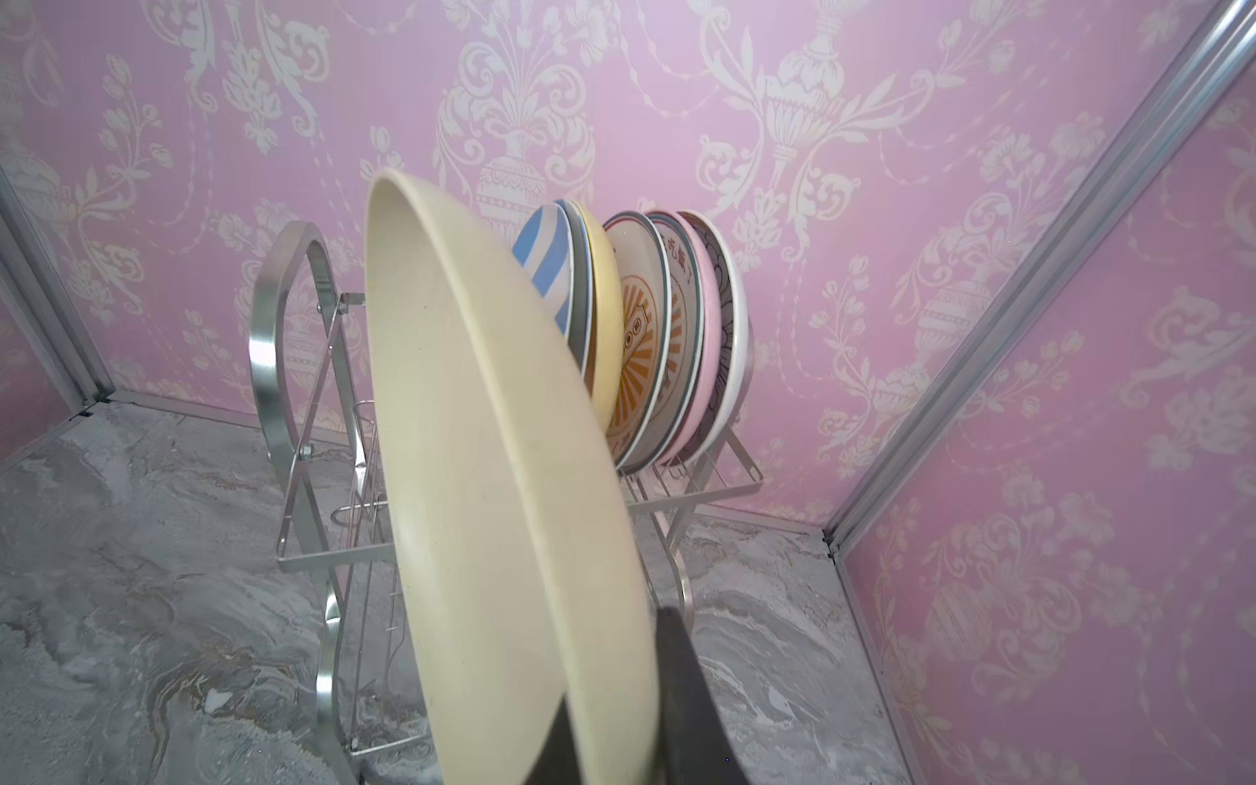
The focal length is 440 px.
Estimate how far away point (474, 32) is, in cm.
42.4
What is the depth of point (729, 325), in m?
0.292
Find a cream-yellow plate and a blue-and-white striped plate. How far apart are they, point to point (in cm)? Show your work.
Cream-yellow plate: at (604, 369), depth ~ 26.0 cm
Blue-and-white striped plate: at (543, 246), depth ~ 33.2 cm
Difference across the image ~ 10.1 cm
Depth difference = 33.2 - 26.0 = 7.2 cm
Straight-line distance = sqrt(difference across the image**2 + depth difference**2) = sqrt(10.1**2 + 7.2**2) = 12.4 cm
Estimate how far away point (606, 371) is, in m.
0.263
